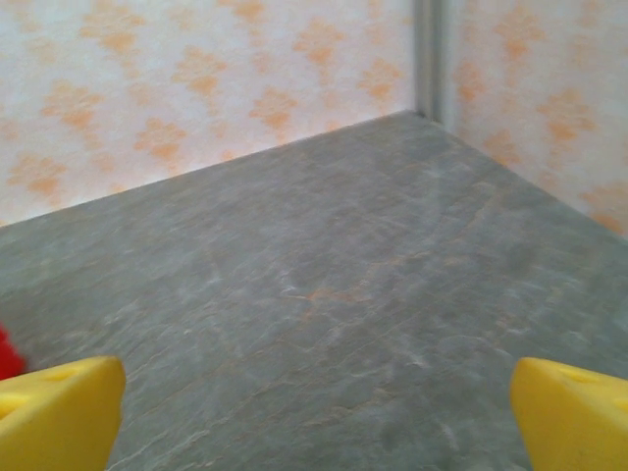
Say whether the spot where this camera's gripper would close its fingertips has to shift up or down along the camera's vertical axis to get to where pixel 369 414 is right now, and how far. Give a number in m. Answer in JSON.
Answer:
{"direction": "down", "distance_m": 0.056}

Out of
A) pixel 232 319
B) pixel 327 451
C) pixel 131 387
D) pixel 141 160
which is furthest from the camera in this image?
pixel 141 160

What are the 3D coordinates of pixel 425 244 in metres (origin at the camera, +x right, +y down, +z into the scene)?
(0.080, 0.009, 0.285)

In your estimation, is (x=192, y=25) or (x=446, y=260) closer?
(x=446, y=260)

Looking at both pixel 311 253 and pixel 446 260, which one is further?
pixel 311 253

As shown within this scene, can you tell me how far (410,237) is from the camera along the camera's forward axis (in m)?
0.294

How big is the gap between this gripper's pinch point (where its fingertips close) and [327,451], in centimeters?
11.1

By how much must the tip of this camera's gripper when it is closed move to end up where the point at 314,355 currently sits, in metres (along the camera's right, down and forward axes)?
(-0.002, 0.037, 0.131)

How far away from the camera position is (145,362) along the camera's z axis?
0.790ft

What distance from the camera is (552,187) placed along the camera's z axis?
0.376 metres

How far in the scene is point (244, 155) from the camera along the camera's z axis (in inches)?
18.38

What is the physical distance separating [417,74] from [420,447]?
45.3 cm

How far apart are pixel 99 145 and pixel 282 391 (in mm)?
378

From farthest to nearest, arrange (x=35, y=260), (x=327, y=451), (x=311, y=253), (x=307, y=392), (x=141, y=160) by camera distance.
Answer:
(x=141, y=160) > (x=35, y=260) > (x=311, y=253) > (x=307, y=392) > (x=327, y=451)

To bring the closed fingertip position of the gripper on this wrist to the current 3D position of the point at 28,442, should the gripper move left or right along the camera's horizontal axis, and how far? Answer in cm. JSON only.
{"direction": "left", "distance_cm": 4.9}

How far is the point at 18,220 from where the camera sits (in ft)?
1.456

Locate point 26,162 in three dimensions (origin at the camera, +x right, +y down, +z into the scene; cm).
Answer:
(-32.8, -7.9, 42.8)

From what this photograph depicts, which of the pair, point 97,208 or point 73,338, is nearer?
point 73,338

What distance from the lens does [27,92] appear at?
39.5 centimetres

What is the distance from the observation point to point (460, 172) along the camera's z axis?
35.6 cm

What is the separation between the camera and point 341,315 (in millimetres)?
245

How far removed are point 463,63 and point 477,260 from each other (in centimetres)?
29.2

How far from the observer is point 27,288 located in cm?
32.4

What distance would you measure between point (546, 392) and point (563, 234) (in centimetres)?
22.9

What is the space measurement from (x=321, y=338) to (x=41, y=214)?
41.6cm

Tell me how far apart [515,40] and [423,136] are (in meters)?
0.123

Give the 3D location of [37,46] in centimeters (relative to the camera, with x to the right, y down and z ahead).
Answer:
(-27.9, -18.5, 37.9)
